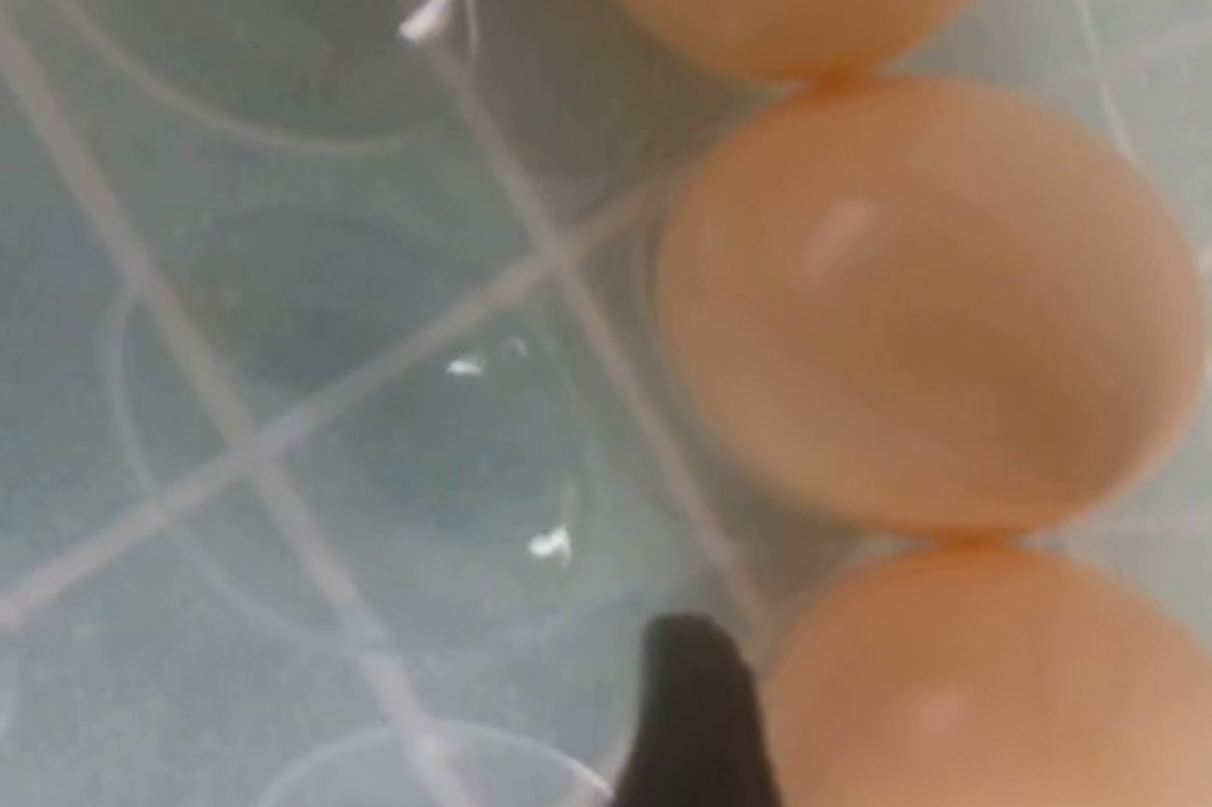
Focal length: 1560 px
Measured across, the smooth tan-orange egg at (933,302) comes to 5 cm.
